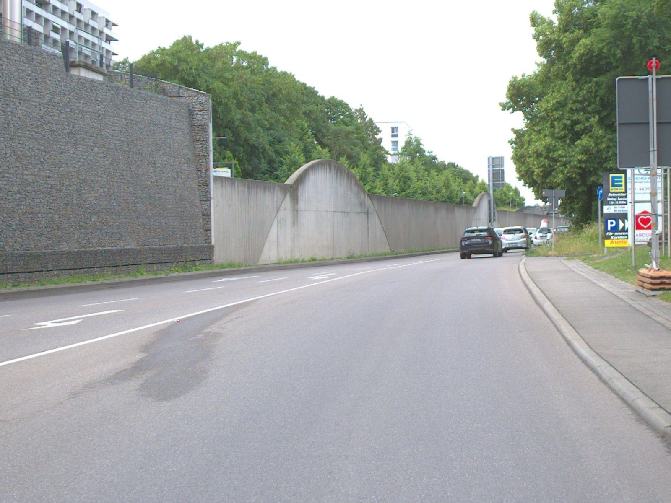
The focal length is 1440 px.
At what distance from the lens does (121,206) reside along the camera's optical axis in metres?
41.4

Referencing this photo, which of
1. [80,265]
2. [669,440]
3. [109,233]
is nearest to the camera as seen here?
[669,440]

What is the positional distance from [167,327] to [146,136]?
2421 cm

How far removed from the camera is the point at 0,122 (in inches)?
1370

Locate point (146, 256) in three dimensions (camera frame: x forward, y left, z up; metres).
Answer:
(42.21, 5.52, -0.15)

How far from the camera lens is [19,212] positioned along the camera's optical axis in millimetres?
35025

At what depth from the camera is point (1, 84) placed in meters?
35.2

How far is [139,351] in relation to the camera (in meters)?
17.0

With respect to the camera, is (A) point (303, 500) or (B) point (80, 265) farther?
(B) point (80, 265)

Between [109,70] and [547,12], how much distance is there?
32707 millimetres

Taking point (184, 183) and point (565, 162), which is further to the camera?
point (565, 162)

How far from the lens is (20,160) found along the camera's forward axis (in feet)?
116

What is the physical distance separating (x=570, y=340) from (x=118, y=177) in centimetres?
2570

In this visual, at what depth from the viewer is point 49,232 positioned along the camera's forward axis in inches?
1440

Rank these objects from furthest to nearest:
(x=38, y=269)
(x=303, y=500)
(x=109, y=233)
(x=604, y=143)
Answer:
(x=604, y=143), (x=109, y=233), (x=38, y=269), (x=303, y=500)

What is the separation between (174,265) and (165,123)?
15.6 ft

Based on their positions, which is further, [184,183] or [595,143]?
[595,143]

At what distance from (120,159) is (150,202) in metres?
2.32

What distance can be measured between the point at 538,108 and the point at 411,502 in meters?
64.8

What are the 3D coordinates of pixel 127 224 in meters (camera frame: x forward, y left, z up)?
(41.78, 6.04, 0.79)

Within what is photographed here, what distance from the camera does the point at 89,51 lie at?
43134 mm

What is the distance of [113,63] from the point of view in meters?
44.9

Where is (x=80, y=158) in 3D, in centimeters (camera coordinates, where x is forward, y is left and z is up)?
(3914, 692, 252)
